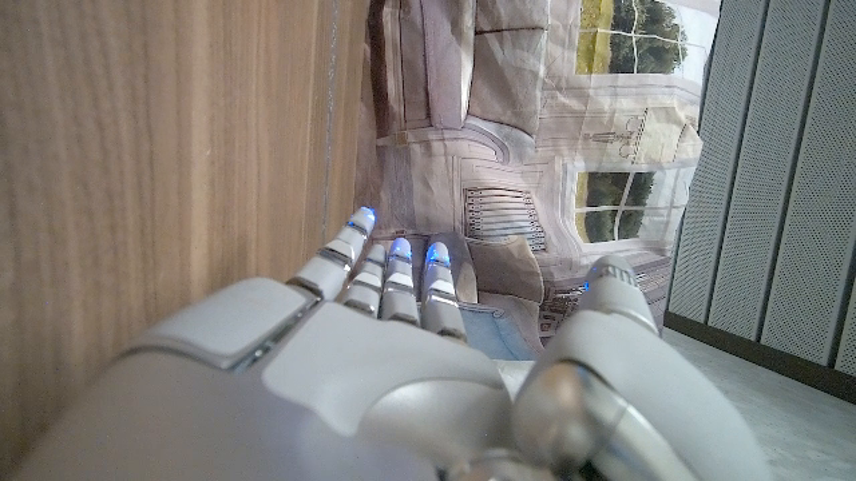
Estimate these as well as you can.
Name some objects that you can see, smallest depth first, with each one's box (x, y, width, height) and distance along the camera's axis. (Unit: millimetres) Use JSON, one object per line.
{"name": "printed fabric backdrop", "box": [357, 0, 361, 341], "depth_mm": 663}
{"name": "gray perforated panel", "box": [708, 0, 117, 341], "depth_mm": 1157}
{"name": "gray perforated panel", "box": [669, 0, 97, 322], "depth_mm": 1290}

